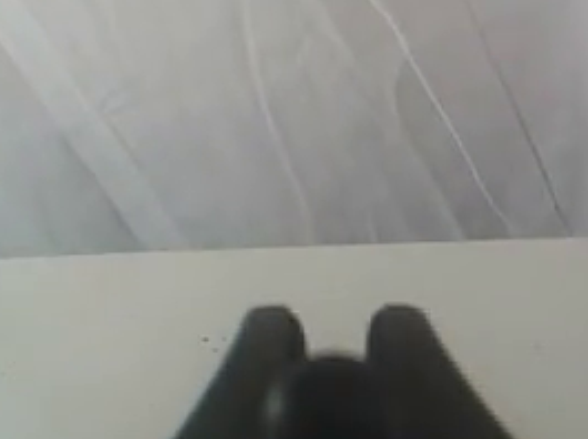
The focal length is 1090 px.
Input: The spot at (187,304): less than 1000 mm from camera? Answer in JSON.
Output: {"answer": true}
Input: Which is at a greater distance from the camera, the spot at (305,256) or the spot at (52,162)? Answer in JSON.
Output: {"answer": "spot at (52,162)"}
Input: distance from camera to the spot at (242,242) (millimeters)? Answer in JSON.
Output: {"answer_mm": 805}
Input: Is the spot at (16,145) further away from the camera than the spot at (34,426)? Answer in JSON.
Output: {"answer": true}
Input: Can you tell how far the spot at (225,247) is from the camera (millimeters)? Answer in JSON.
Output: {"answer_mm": 822}
